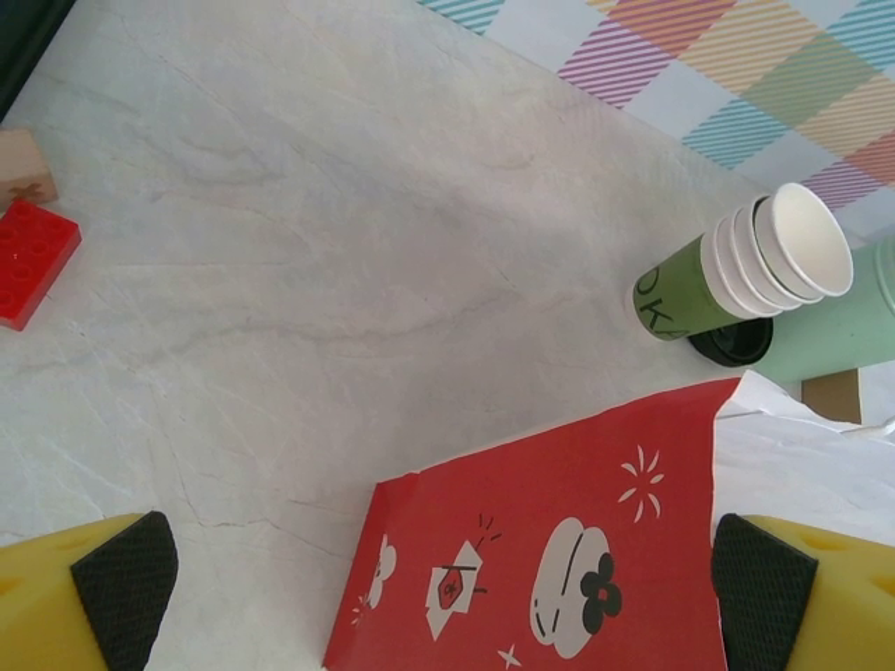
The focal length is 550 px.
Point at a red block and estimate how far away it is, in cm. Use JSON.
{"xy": [38, 241], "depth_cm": 29.3}
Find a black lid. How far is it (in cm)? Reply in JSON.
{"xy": [734, 345], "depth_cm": 52.8}
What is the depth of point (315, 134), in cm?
41.5
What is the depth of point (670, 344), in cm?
51.9
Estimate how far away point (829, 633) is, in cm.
6.8
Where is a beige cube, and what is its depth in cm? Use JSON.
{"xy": [25, 181], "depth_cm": 29.2}
